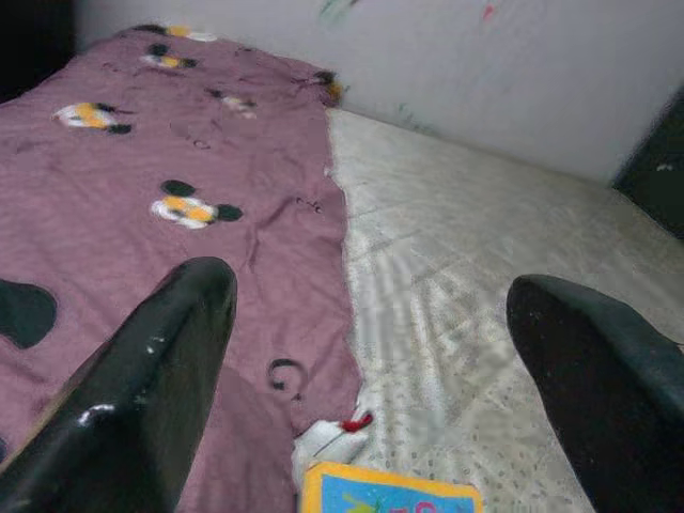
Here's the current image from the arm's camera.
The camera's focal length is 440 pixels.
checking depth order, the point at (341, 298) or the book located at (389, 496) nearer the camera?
book located at (389, 496)

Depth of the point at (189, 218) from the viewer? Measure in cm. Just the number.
66.2

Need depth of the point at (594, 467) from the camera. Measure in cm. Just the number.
7.1

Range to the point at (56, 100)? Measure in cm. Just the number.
83.2

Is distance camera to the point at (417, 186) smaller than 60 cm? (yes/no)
no

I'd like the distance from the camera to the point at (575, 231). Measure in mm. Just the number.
1154

